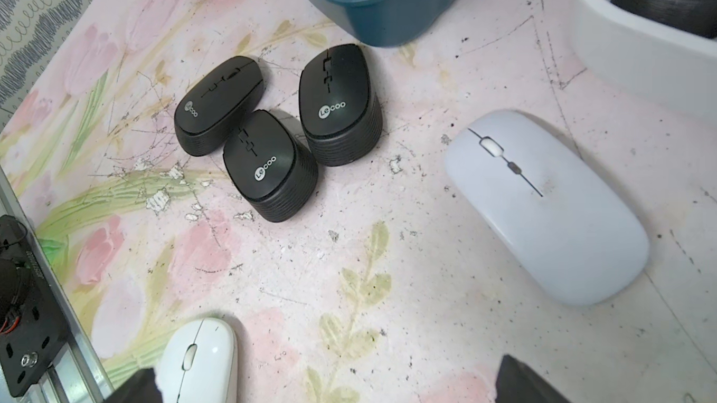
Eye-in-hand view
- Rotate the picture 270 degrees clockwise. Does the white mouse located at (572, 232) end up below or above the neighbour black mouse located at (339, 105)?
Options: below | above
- above
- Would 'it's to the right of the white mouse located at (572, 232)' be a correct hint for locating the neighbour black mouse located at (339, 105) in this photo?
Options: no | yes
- no
